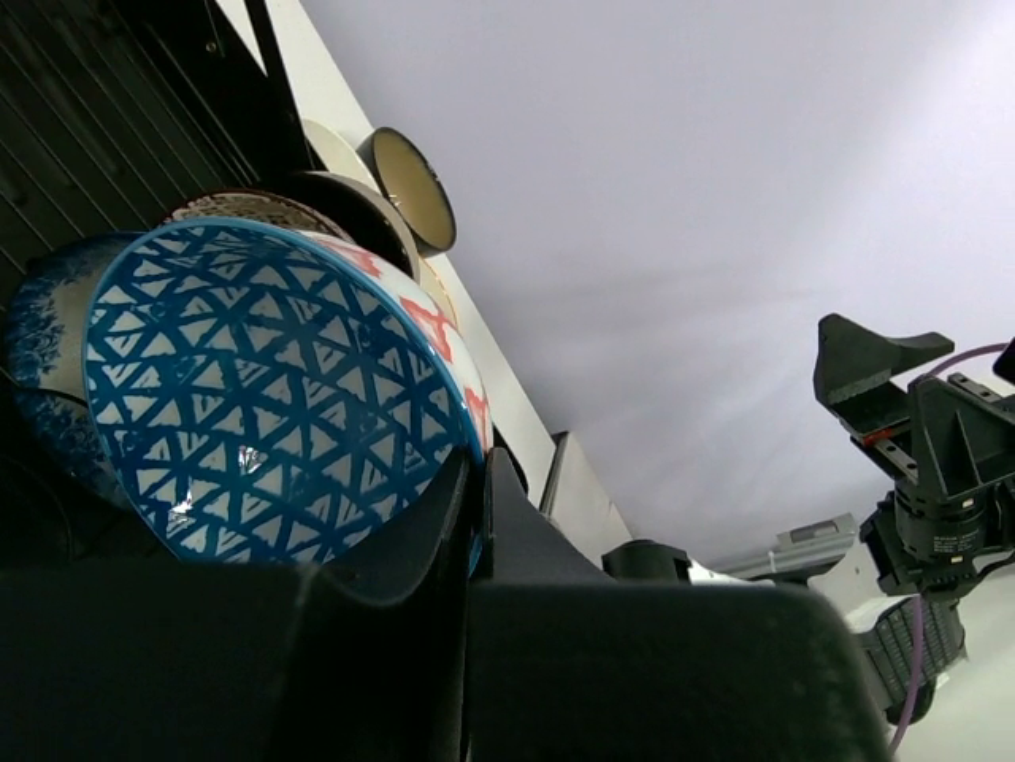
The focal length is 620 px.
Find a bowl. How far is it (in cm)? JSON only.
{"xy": [409, 183], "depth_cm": 61.4}
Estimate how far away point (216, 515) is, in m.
0.191
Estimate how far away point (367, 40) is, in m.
0.690
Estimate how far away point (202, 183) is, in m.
0.368
